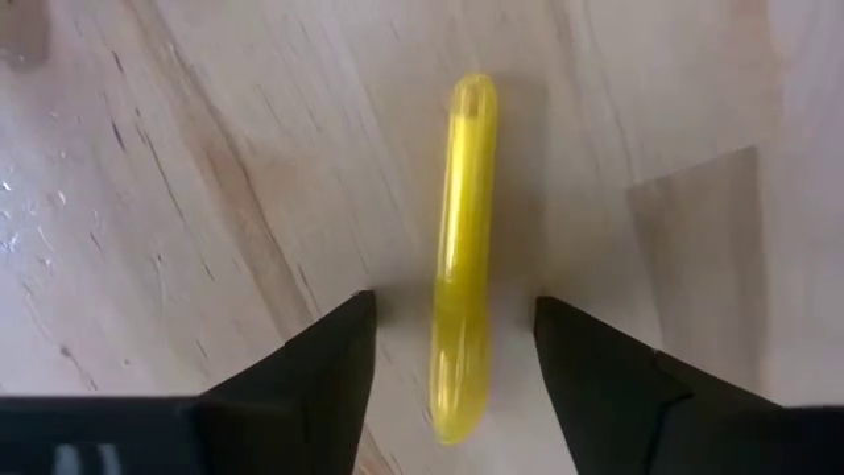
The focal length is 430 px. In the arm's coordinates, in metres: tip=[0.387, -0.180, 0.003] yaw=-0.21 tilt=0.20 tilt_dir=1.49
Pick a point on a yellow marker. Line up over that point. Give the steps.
Yellow marker: at (464, 251)
Spot straight below the gripper: (464, 315)
Offset right in the picture ≈ -0.001 m
Offset up in the picture ≈ 0.018 m
Picture right, in the arm's axes = (cos(yaw), sin(yaw)) = (cos(-0.21), sin(-0.21)) = (0.978, -0.208)
Picture up, in the arm's axes = (-sin(yaw), cos(yaw)) = (0.208, 0.978)
Move = offset right * picture right + offset up * picture up = -0.001 * (0.978, -0.208) + 0.018 * (0.208, 0.978) = (0.003, 0.018) m
Goal = tip + move = (0.387, -0.180) + (0.003, 0.018) = (0.390, -0.162) m
Length of the move = sqrt(0.003^2 + 0.018^2) = 0.018 m
Lined up before moving (within 0.02 m)? 0.018 < 0.02, so yes
